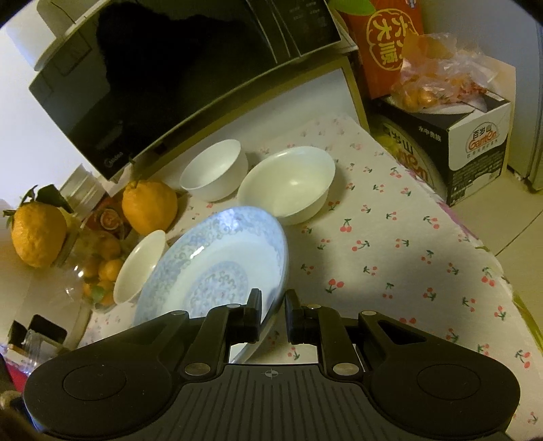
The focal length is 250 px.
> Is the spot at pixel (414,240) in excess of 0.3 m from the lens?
no
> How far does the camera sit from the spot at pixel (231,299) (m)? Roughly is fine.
Its depth is about 0.18 m.
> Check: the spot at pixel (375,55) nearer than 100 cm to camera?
yes
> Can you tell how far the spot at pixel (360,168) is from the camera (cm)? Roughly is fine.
Somewhere near 29 cm.
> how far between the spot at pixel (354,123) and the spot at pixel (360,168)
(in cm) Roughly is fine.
Approximately 11 cm.
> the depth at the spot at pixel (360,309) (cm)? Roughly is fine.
The depth is 20 cm.
